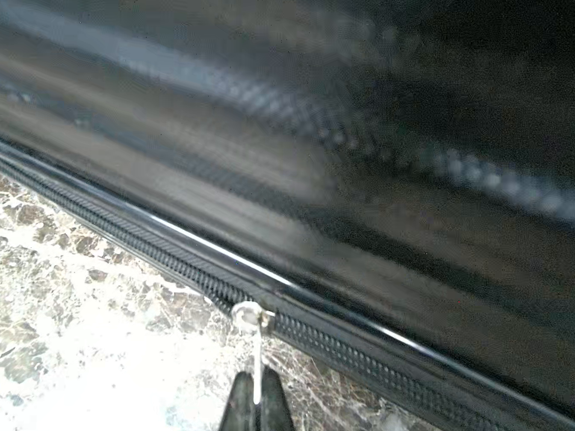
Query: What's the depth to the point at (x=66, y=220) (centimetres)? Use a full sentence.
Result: In this image, the depth of the point at (x=66, y=220) is roughly 20.7 cm.
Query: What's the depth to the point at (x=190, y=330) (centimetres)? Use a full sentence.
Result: In this image, the depth of the point at (x=190, y=330) is roughly 18.3 cm.
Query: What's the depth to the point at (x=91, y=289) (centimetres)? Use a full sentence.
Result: In this image, the depth of the point at (x=91, y=289) is roughly 18.7 cm.
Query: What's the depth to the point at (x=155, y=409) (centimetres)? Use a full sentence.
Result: In this image, the depth of the point at (x=155, y=409) is roughly 16.1 cm.
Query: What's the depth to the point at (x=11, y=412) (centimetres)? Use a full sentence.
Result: In this image, the depth of the point at (x=11, y=412) is roughly 15.0 cm.
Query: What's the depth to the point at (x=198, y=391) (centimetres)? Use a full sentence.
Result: In this image, the depth of the point at (x=198, y=391) is roughly 16.8 cm.
